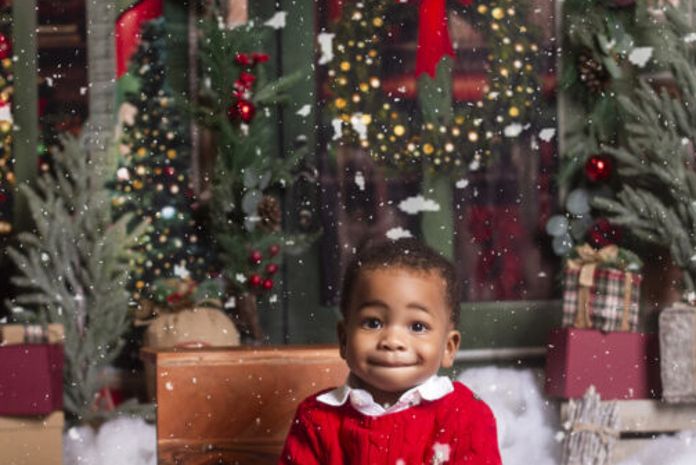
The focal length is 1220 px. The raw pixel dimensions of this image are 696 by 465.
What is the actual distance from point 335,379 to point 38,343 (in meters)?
1.90

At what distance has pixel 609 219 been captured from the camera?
5088 mm

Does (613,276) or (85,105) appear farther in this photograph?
(85,105)

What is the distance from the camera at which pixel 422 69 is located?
18.5 feet

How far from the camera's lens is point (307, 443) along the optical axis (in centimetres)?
274

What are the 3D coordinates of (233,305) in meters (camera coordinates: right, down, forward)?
(-0.50, 0.32, 5.32)

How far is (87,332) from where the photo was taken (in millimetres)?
4974

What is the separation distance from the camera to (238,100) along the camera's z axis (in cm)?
531

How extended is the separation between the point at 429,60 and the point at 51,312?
2027mm

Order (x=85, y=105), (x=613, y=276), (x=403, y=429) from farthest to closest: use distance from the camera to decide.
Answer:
(x=85, y=105) > (x=613, y=276) > (x=403, y=429)

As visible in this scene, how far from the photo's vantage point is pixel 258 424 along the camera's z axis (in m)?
3.13

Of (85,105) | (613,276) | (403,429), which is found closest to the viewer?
(403,429)

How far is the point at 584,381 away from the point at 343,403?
224cm

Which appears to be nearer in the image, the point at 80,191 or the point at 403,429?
the point at 403,429

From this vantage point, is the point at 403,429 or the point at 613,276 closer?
the point at 403,429

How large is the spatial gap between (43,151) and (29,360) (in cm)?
145

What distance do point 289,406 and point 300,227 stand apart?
2.54m

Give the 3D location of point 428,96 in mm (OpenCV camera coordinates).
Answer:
(369, -624, 5636)

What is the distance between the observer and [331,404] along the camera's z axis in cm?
274

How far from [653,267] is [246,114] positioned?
187 centimetres

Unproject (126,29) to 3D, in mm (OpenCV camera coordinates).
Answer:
(-1009, -923, 5641)

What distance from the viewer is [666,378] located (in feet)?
15.2

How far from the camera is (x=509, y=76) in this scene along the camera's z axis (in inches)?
222
